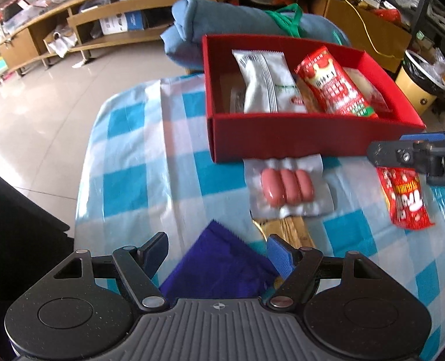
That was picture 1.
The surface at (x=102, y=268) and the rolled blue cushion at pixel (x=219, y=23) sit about 13.4 inches from each other.
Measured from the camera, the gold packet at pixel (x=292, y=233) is 7.4 inches away.
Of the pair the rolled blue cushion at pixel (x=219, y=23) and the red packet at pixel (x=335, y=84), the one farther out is the rolled blue cushion.
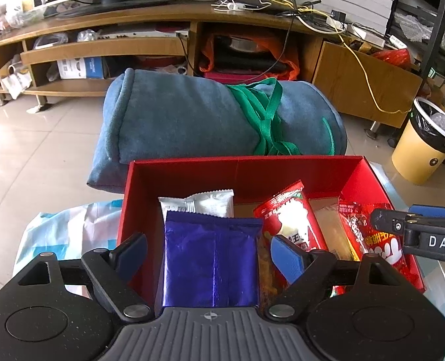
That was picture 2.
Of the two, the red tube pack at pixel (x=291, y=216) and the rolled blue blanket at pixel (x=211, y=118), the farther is the rolled blue blanket.
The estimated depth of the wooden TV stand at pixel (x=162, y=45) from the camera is 25.3 inches.
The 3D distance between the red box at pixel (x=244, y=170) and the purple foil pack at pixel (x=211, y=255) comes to 4.7 inches.
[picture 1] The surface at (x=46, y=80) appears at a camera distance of 33.2 inches.
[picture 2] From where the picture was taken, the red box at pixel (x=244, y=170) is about 10.6 inches away.
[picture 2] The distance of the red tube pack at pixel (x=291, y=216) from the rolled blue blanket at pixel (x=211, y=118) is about 6.2 inches.
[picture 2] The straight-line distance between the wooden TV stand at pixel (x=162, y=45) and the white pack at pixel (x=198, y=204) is 24.3 inches.
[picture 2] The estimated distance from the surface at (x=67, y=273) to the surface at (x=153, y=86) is 10.9 inches.
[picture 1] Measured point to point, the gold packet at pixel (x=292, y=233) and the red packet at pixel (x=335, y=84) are 7.5 inches apart.
